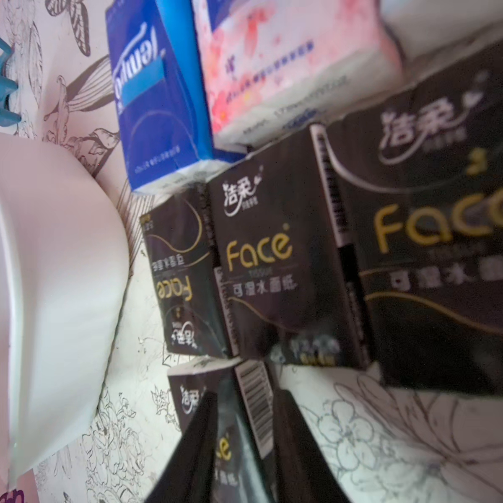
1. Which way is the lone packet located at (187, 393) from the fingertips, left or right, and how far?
Left 0.9 in
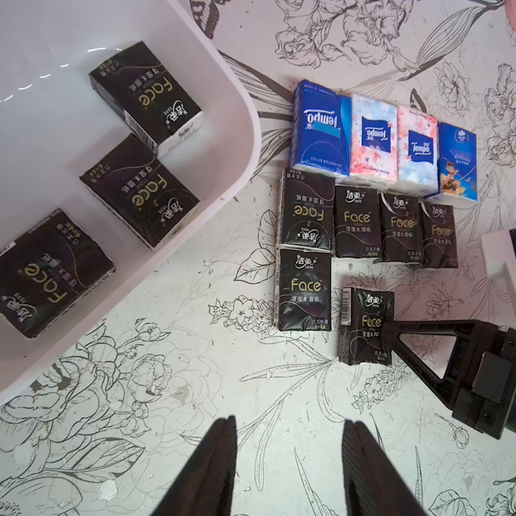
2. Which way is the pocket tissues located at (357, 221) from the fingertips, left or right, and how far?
Right 2.3 in
